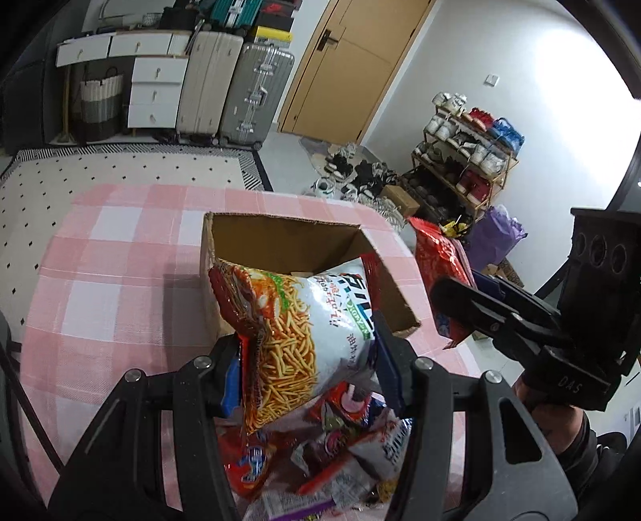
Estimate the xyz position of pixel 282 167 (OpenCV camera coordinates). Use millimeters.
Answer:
(-296, -760, 2102)

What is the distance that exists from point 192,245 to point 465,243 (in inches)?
66.40

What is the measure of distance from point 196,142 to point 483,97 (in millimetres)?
2888

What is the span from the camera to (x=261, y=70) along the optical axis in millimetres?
1533

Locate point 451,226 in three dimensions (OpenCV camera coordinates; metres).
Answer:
(0.934, -0.179, 1.498)

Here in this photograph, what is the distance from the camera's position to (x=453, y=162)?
1915 millimetres

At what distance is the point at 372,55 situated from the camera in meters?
2.214

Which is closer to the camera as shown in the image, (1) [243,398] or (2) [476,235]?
(1) [243,398]

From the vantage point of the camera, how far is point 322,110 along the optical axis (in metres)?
2.666

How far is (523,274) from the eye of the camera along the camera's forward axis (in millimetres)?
1563

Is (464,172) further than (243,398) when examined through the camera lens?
Yes

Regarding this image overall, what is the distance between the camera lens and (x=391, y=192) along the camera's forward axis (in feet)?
6.989

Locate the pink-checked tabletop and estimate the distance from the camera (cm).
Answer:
[120, 256], 31.2 cm

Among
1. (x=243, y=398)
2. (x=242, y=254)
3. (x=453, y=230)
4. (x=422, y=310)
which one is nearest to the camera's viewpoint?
(x=243, y=398)

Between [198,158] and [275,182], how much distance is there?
67.8 centimetres

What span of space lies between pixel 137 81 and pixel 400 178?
2616 millimetres

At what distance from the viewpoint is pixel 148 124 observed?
4.866 ft

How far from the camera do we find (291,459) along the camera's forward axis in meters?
0.190
